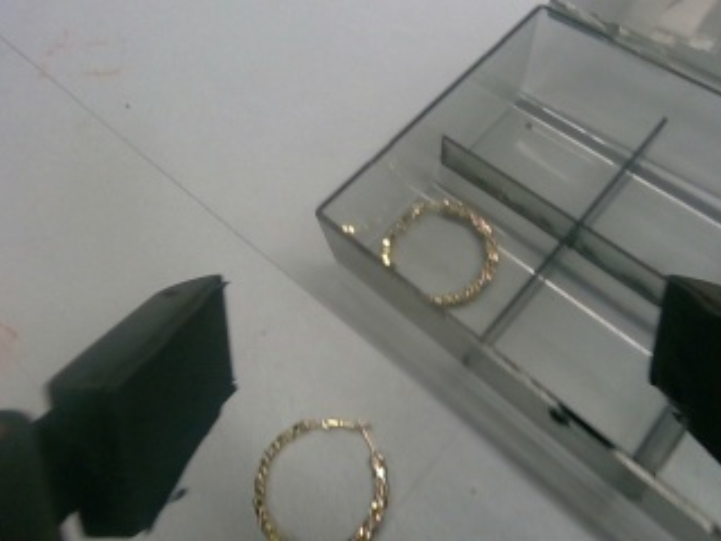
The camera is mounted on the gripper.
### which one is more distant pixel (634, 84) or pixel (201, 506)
Looking at pixel (634, 84) and pixel (201, 506), the one further back is pixel (634, 84).

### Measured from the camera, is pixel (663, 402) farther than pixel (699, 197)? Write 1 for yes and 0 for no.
0

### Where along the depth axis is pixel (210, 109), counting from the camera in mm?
The distance from the camera to pixel (210, 109) is 239 mm.

